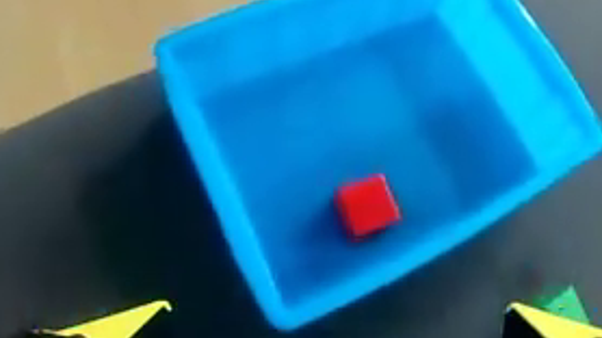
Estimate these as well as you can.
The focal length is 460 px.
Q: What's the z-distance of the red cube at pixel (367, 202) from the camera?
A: About 255 mm from the camera.
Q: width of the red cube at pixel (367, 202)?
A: My estimate is 34 mm.
